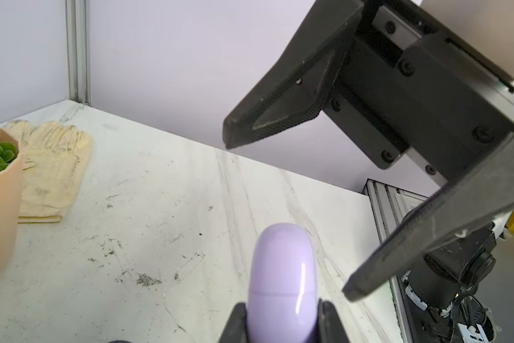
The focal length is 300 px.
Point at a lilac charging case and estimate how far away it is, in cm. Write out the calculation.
Pixel: (282, 288)
Edges: (246, 313), (316, 314)
Apparent size = sqrt((316 - 246)^2 + (314 - 313)^2) = 70 px
Physical size: about 1.9 cm
Depth = focal length * physical size / apparent size = 300 * 1.9 / 70 = 8.1 cm
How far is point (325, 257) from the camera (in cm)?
47.7
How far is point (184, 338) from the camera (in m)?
0.319
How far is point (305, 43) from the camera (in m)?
0.129
